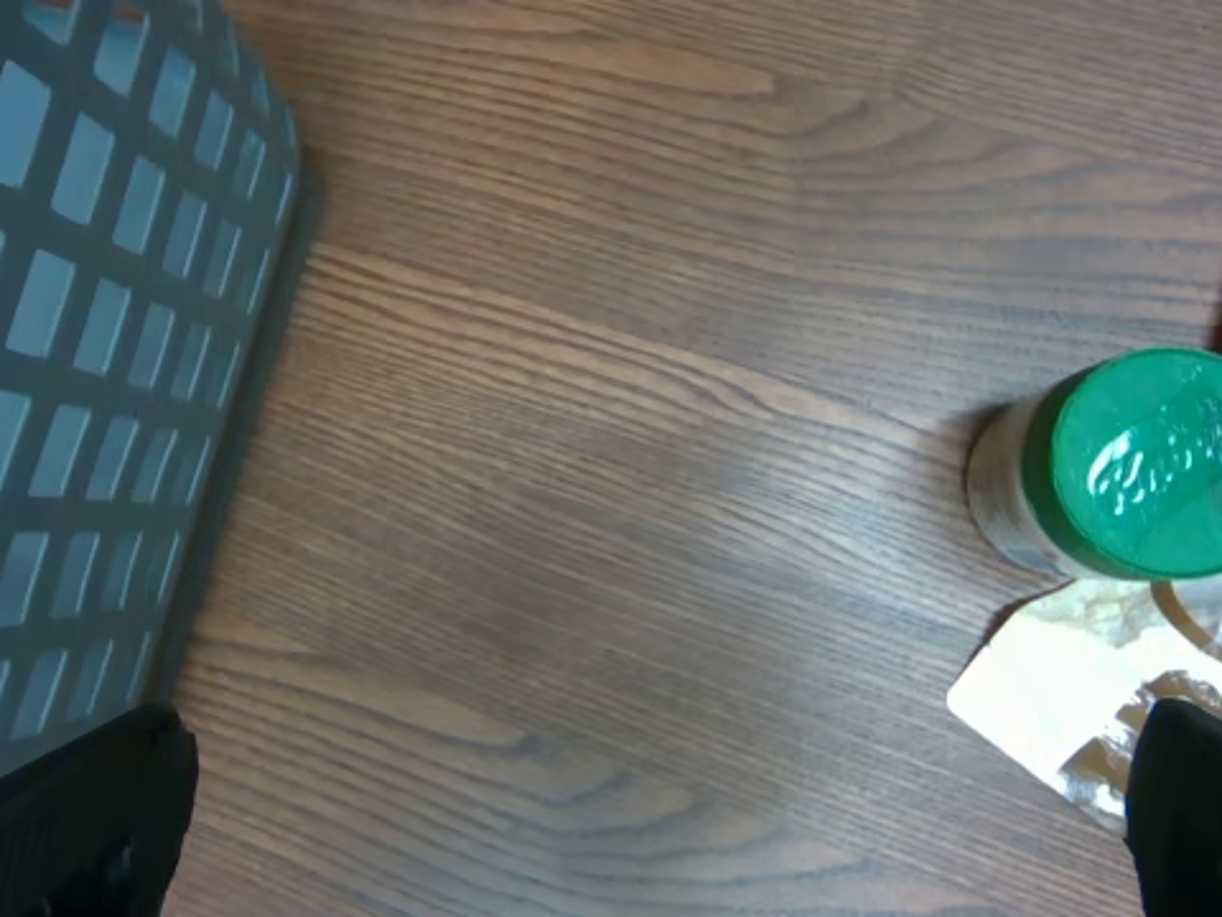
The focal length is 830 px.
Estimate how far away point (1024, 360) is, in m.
0.317
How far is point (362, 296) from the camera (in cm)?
34.8
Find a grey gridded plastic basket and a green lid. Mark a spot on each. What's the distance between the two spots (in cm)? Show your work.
Grey gridded plastic basket: at (62, 182), depth ~ 20.0 cm
Green lid: at (1159, 454), depth ~ 22.7 cm
Difference in the image plane ~ 29.3 cm
Depth difference = 22.7 - 20.0 = 2.7 cm
Distance = sqrt(difference in the image plane**2 + depth difference**2) = sqrt(29.3**2 + 2.7**2) = 29.4 cm
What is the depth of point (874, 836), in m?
0.302
